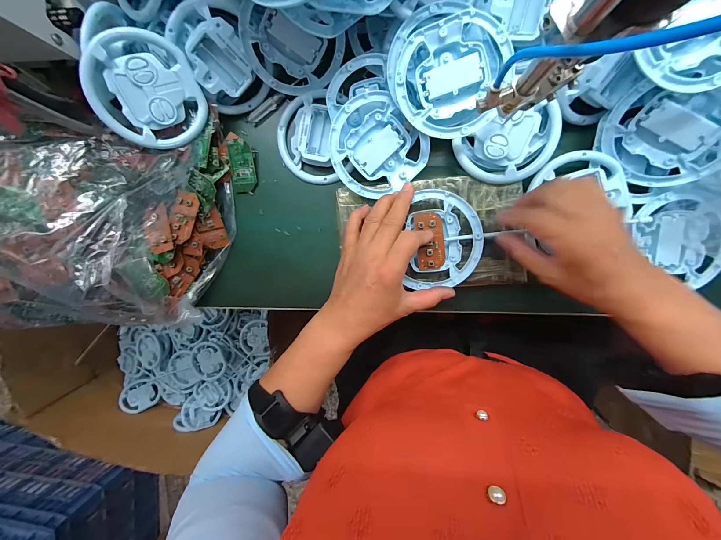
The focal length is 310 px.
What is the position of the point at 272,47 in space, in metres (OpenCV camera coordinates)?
(-0.095, -0.240, 0.331)

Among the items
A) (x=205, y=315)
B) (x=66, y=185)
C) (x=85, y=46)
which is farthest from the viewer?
(x=205, y=315)

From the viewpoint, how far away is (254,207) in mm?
388

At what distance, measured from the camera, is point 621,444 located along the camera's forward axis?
0.198 m

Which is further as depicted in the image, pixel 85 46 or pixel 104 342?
pixel 104 342

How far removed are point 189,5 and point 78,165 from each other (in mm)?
192

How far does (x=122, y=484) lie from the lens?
1.093 m

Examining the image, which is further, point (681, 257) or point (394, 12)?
point (681, 257)

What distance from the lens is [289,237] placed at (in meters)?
0.385

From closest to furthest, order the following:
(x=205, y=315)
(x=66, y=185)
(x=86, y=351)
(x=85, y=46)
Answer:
(x=85, y=46), (x=66, y=185), (x=205, y=315), (x=86, y=351)

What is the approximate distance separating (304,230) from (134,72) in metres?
0.224

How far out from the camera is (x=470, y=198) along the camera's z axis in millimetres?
335

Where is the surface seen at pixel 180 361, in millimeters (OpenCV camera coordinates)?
(-497, 253, 846)

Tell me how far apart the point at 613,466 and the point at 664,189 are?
293 millimetres

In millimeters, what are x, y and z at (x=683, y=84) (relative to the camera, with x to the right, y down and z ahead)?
(263, -151, 250)

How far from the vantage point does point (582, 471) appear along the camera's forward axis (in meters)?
0.186

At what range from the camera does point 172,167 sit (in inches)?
13.12

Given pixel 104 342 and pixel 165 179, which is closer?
pixel 165 179

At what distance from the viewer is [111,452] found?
2.520ft

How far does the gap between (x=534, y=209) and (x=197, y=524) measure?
0.384 meters

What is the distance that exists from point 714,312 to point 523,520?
0.720 feet

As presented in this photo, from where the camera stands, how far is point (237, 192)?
386 mm

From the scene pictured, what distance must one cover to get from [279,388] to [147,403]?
866 mm
